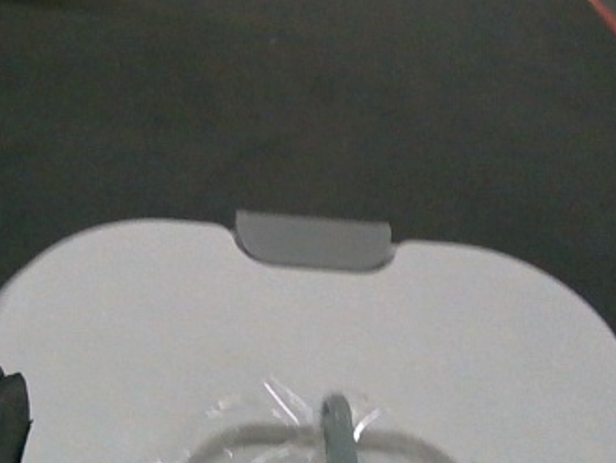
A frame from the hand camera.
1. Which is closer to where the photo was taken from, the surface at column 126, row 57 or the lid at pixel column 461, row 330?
the lid at pixel column 461, row 330
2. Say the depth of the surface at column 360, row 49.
around 92.3 centimeters
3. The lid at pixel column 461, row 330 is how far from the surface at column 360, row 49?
around 70.1 centimeters
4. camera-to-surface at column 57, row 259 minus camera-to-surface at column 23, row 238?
around -26.4 centimeters
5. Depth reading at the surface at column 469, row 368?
around 25.7 centimeters
